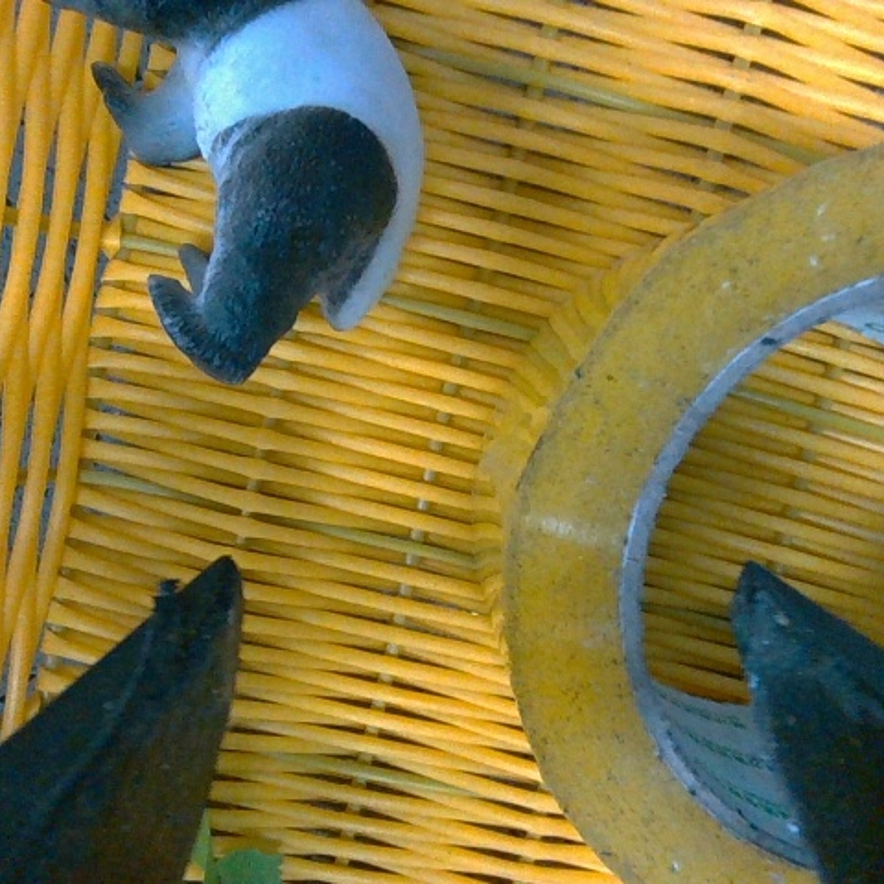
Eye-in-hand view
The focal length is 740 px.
> left or right of the gripper, the toy tapir seen at 286,166?
left
> What's the remaining forward stroke to the toy tapir seen at 286,166?
2.0 cm
